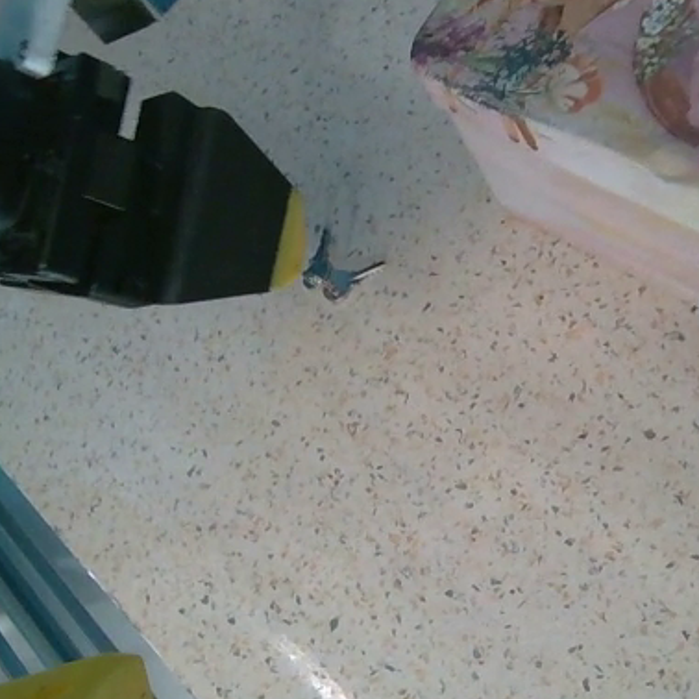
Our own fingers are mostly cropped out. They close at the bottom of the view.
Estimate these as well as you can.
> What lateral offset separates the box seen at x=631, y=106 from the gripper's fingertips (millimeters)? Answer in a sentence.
Seen from the wrist camera, the box seen at x=631, y=106 is offset from the fingertips by 55 millimeters to the right.
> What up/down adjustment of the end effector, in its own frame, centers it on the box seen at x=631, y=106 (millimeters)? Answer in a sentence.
The TCP, moving up or down in the tool frame to center on the box seen at x=631, y=106, needs to go 62 millimeters up.
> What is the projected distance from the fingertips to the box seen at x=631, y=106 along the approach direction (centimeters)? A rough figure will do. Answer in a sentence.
The forward offset of the box seen at x=631, y=106 from the gripper's fingertips along the approach axis is 14 centimeters.
